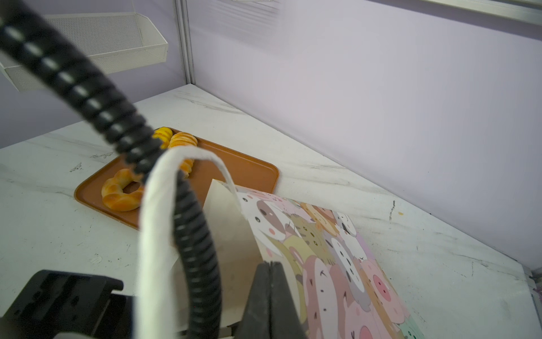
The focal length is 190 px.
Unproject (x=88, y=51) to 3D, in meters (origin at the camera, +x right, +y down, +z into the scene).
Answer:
(-0.483, -0.282, 0.507)

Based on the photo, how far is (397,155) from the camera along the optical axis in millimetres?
492

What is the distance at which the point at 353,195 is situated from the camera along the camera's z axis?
49.5 centimetres

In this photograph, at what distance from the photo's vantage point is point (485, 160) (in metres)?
0.396

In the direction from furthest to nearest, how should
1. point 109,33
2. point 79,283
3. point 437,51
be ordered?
point 109,33
point 437,51
point 79,283

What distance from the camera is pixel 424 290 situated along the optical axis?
358 mm

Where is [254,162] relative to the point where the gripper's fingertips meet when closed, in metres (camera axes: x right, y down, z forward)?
(-0.034, -0.053, 0.429)

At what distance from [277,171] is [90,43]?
0.595 metres

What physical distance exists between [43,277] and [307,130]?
588mm

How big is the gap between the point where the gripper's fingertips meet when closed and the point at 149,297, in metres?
0.053

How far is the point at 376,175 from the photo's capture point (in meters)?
0.549

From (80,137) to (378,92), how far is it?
2.530ft

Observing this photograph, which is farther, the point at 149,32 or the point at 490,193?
the point at 149,32

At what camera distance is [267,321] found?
6.3 cm

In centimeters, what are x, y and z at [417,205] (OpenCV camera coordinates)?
(41.5, 10.8, 52.2)

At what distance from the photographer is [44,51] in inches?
1.64

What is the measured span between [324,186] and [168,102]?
59.3 centimetres

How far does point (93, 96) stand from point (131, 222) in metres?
0.409

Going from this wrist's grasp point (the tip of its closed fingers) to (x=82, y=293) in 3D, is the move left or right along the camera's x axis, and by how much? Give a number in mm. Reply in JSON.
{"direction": "left", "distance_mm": 110}

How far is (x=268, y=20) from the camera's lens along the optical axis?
52.1cm

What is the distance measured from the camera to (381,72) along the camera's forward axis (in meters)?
0.428

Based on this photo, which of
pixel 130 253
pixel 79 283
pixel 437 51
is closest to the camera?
pixel 79 283

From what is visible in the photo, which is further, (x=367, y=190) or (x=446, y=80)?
(x=367, y=190)

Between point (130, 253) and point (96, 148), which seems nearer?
point (130, 253)

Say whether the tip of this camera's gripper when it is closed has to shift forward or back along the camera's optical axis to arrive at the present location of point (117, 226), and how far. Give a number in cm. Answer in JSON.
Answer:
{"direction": "forward", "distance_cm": 26.7}

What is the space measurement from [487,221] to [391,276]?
0.987 ft

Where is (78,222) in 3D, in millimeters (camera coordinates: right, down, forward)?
(-356, 105, 356)
